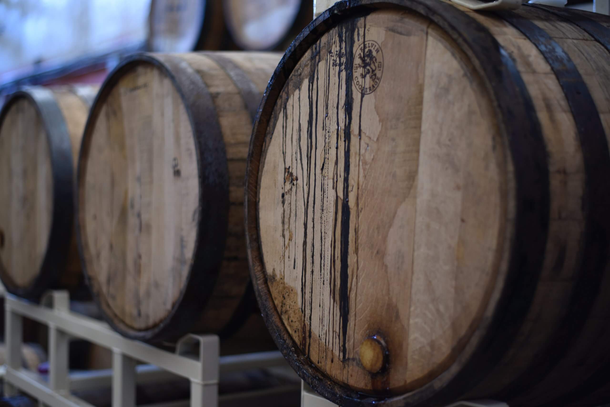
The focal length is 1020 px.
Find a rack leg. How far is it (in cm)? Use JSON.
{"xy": [12, 345], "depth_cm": 276.9}
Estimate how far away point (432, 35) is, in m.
1.265
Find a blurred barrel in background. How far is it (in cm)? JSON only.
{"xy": [170, 193], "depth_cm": 188.0}
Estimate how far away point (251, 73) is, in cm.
196.6
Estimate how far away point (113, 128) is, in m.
2.116
